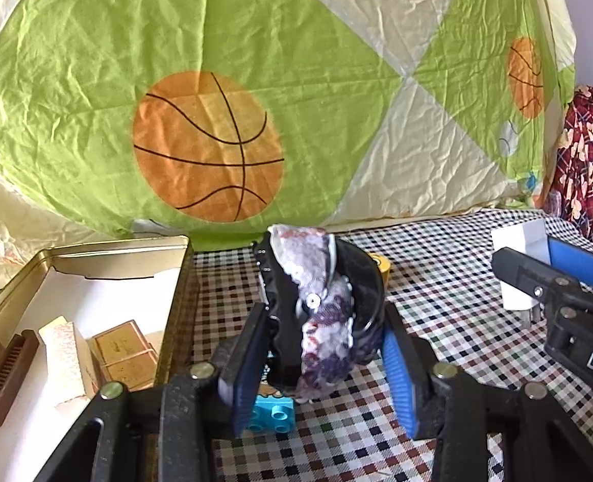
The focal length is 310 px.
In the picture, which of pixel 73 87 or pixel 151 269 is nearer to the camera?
pixel 73 87

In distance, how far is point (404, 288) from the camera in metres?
0.297

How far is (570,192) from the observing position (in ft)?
1.697

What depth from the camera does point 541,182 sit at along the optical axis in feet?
1.549

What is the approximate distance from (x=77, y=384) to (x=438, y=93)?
471mm

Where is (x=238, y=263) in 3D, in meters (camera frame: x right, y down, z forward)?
(-0.066, 0.025, 0.348)

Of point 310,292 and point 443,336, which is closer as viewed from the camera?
point 310,292

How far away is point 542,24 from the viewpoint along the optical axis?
372 mm

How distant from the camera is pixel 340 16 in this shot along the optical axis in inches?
10.69

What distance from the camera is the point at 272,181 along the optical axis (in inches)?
12.73

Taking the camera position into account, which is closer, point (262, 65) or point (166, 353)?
point (166, 353)

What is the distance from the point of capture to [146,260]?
0.298m

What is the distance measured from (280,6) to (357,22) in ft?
0.297

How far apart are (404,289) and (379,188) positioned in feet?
0.471

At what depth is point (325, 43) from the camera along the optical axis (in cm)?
28.1

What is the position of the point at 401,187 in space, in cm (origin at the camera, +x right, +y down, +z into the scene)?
(13.9, -7.1, 39.3)

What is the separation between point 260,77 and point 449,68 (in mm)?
264
